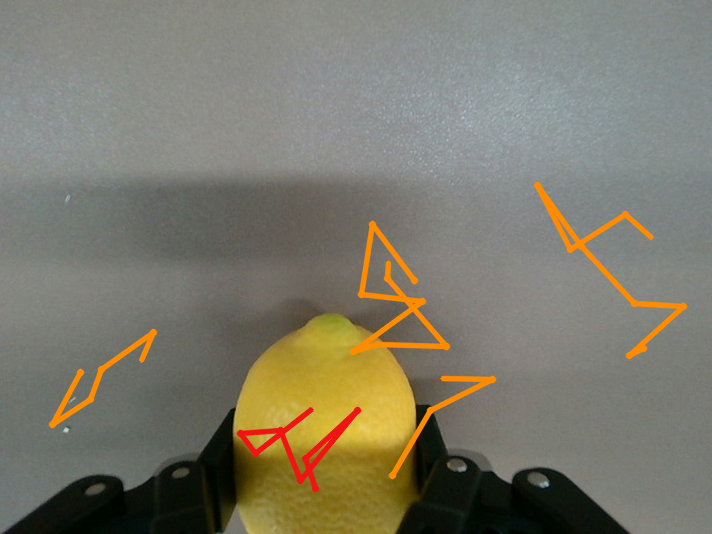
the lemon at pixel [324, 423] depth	128 mm
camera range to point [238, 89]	153 mm
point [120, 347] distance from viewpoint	177 mm
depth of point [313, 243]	166 mm
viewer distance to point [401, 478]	131 mm
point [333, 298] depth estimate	171 mm
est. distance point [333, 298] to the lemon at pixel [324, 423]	55 mm
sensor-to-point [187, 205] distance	163 mm
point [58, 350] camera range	178 mm
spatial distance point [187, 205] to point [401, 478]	122 mm
